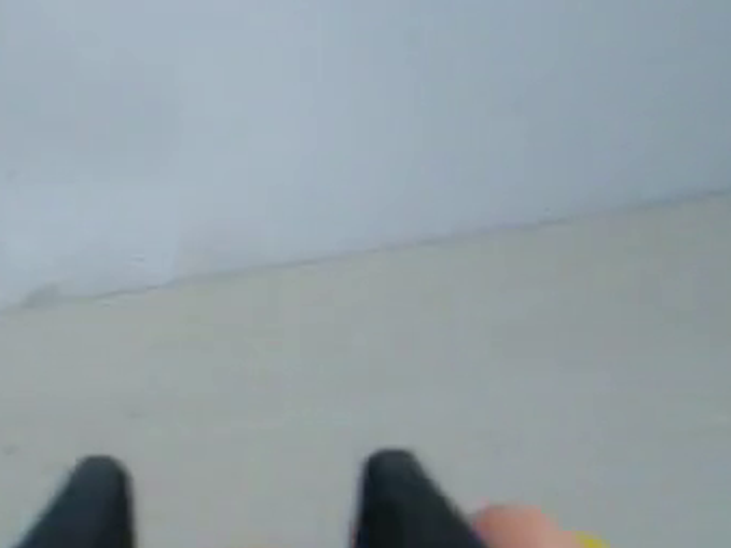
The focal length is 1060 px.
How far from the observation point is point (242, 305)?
48.6 cm

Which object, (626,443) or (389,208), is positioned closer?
(626,443)

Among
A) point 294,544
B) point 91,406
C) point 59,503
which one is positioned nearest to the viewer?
point 59,503

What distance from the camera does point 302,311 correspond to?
0.471 meters

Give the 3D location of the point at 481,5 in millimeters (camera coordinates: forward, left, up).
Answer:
(461, -49, 115)

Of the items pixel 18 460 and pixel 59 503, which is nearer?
pixel 59 503

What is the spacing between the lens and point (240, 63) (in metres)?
0.467

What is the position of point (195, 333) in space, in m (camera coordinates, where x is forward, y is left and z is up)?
(0.471, 0.076, -0.027)

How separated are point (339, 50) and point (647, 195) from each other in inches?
6.35

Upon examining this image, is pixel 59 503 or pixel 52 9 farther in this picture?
pixel 52 9

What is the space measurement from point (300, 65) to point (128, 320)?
14.4cm

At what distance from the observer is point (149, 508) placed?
0.371 meters

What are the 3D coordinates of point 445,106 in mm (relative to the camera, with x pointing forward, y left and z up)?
(484, -36, 75)

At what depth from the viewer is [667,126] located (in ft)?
1.629

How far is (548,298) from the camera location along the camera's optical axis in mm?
445

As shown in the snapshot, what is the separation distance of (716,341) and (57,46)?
0.295 m

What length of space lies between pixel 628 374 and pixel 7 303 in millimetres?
305

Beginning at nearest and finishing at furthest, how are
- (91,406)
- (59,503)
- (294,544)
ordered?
(59,503) < (294,544) < (91,406)

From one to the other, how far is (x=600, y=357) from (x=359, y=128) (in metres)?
0.155

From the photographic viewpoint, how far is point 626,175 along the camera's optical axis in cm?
50.8

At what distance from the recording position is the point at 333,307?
0.469m

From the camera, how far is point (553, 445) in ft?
1.204
